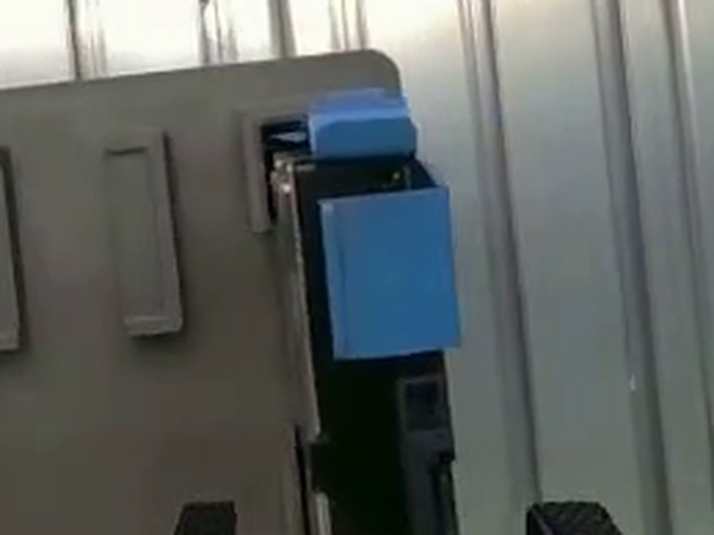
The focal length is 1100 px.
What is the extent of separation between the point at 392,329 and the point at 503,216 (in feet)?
0.55

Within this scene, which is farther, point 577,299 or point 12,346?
point 577,299

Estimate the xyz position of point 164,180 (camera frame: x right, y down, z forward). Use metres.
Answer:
(-0.055, -0.025, 0.312)

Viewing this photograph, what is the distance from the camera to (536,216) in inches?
13.36

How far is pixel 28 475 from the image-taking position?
33.0cm

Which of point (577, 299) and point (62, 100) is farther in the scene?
point (577, 299)

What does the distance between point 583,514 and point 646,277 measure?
0.658 feet

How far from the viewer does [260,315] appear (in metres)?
0.33

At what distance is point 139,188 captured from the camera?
1.029ft

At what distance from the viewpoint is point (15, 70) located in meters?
0.32

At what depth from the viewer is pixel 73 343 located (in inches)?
12.81

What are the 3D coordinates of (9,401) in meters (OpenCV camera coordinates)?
(-0.103, 0.039, 0.327)

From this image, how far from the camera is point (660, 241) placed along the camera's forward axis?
0.34 meters

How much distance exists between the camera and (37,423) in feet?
1.08

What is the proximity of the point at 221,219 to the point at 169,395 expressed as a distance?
5.4 centimetres

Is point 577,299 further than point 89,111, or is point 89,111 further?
point 577,299

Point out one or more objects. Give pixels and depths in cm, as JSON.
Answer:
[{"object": "disk", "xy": [373, 279], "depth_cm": 17.7}]

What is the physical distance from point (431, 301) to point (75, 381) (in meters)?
0.18
